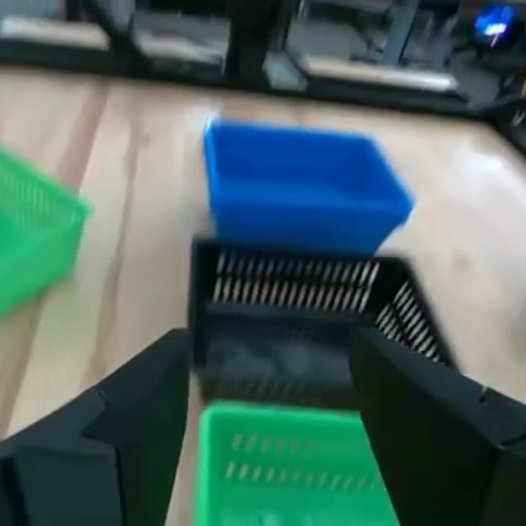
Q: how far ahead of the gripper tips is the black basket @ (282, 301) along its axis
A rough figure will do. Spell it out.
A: twenty-two centimetres
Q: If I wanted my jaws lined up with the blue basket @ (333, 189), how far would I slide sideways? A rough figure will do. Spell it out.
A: right by ten centimetres
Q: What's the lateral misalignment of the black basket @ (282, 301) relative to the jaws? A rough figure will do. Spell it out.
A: right by four centimetres
